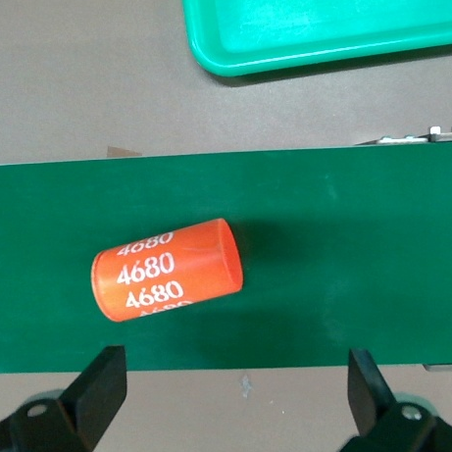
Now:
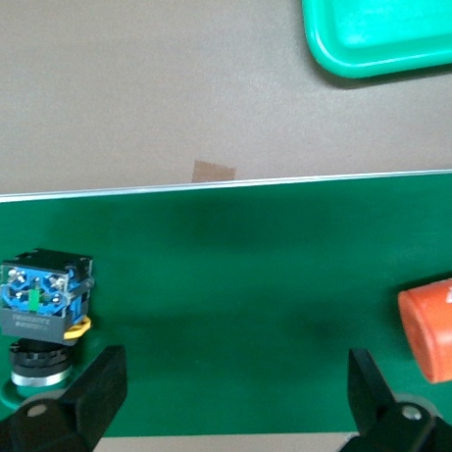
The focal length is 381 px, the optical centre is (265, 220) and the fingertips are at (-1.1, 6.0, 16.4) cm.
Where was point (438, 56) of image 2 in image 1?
[300, 58]
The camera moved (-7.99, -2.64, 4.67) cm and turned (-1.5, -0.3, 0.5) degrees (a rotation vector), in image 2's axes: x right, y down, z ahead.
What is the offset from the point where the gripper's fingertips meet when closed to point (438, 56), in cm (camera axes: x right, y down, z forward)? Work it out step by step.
In image 1: (300, 58)
Lens distortion: small
With the camera's turn undone = (300, 58) rotated by (1.5, 0.3, -0.5) degrees = (301, 46)
Parallax in x = 301 - 438 = -137 px
Pixels from centre = 301 - 265 = 36 px
Depth = (focal length * move right - pixels from centre * move ahead) / parallax = (381 * (-7.99) - 36 * 4.67) / (-137) = (-3044.19 - 168.12) / (-137) = -3212.31 / (-137) = 23.4 cm
Right of the camera: about 10.8 cm
Down from the camera: about -10.2 cm
Offset = (right, down, depth) - fingertips = (10.8, -10.2, 23.4) - (-1.1, 6.0, 16.4) = (11.9, -16.2, 7.0) cm
Between the fingers? no
